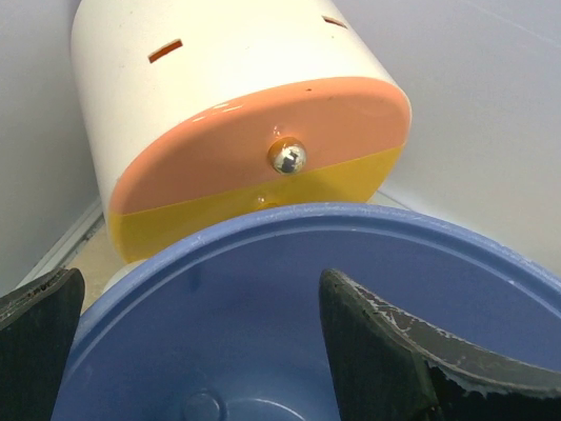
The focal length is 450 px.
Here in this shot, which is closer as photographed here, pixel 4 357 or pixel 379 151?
pixel 4 357

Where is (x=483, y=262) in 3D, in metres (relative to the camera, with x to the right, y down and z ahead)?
(0.081, 0.021, 0.193)

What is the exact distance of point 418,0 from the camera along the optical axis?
0.376m

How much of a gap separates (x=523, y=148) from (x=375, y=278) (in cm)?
30.3

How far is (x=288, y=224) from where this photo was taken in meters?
0.187

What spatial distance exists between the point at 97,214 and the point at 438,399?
1.487 feet

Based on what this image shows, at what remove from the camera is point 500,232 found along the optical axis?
52.7 cm

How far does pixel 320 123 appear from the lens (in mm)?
272

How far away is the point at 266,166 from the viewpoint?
28.9 cm

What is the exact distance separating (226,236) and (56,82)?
26.0 cm

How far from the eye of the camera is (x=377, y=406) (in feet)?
0.322

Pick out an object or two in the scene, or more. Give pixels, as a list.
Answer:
- blue bucket (275, 366)

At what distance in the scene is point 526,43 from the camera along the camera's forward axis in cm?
36.6

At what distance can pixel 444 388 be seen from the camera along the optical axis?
2.79 inches

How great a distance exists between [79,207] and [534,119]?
43.5cm

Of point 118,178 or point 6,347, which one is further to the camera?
point 118,178

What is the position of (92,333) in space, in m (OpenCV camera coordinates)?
(-0.067, 0.043, 0.153)
